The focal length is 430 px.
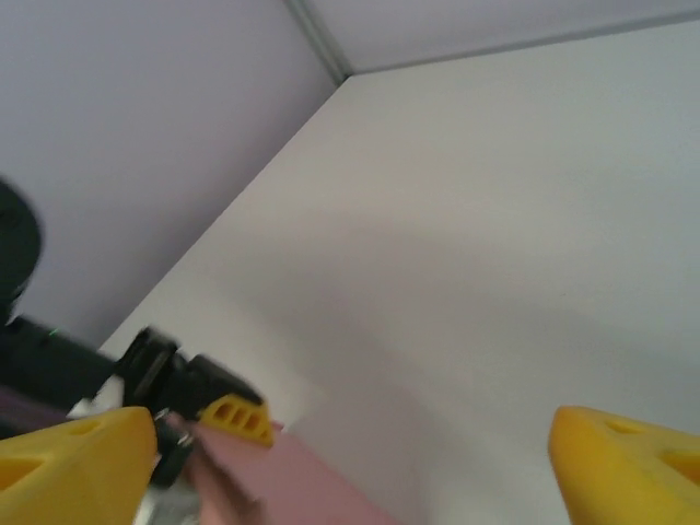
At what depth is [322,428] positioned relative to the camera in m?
0.339

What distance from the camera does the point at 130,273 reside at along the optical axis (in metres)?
0.726

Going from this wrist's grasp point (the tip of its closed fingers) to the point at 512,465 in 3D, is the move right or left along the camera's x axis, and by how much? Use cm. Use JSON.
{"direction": "right", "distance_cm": 9.4}

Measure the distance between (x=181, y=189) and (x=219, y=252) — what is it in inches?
7.22

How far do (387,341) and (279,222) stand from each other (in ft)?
0.979

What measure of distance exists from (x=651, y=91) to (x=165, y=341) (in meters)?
0.442

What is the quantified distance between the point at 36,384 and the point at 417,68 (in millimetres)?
660

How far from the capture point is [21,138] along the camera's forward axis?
0.600m

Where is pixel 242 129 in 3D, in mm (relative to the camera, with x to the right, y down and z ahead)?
(-203, -245, 788)

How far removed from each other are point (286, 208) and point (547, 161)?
13.93 inches

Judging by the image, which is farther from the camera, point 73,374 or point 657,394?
point 657,394

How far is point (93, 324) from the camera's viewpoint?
0.708m

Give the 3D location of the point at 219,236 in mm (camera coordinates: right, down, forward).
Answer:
(-210, -40, 678)

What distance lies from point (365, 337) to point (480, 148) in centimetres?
24.2

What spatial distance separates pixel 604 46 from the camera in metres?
0.457

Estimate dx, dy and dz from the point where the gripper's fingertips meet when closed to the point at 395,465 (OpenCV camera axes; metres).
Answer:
(0.029, 0.102, 0.195)

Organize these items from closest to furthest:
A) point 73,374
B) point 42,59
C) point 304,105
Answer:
1. point 73,374
2. point 42,59
3. point 304,105

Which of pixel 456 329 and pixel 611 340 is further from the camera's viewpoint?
pixel 456 329

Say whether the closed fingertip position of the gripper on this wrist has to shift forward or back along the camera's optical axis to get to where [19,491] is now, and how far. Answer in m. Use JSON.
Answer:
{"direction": "back", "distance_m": 0.034}

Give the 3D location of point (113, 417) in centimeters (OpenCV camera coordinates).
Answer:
(-4.7, 3.1, 8.3)

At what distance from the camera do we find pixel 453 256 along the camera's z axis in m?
0.381

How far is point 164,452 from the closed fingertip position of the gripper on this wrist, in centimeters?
10.0

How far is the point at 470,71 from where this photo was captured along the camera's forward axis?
1.895ft

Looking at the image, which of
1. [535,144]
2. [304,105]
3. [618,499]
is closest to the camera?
[618,499]

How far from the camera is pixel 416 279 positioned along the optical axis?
388 mm

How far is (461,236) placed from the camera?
39.1 cm

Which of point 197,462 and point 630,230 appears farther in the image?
point 630,230
